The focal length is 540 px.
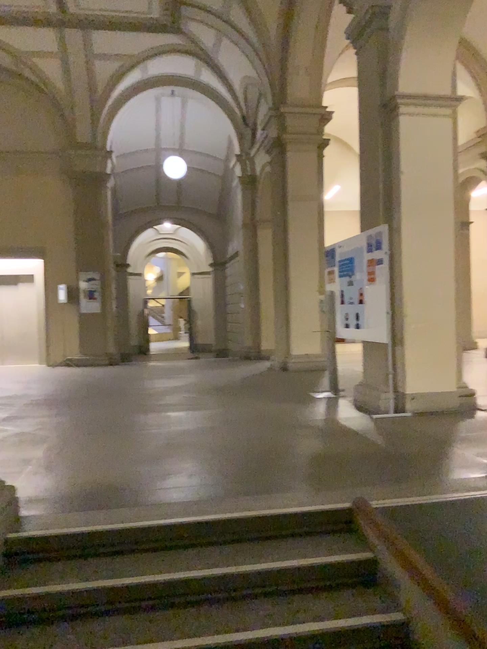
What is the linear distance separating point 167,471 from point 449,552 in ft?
6.15

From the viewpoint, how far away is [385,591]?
8.27 ft

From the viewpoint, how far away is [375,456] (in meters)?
3.91

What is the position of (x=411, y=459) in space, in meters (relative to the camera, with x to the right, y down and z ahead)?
(1.19, 1.00, 3.81)

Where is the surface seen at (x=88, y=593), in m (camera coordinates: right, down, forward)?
(-0.70, 1.25, 2.44)

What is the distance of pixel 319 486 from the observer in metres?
3.29

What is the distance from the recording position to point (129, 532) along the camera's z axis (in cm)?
277

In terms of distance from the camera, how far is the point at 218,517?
9.33ft

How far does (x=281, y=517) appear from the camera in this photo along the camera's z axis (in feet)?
9.55

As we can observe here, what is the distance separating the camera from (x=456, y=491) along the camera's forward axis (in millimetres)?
3117

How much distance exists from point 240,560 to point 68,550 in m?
0.86

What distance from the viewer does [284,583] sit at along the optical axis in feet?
8.53

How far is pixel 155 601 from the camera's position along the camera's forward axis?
246 cm

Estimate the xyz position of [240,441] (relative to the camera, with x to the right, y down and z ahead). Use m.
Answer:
(-0.01, 1.02, 4.45)
